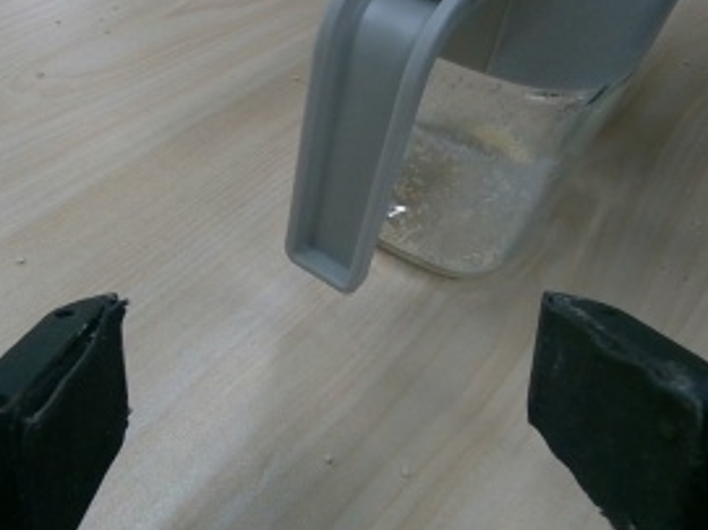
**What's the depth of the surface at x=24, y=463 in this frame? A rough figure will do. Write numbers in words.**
six centimetres

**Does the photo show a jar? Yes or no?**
yes

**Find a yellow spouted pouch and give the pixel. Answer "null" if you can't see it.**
null

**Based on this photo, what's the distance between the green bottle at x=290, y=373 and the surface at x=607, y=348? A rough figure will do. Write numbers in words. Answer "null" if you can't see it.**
null

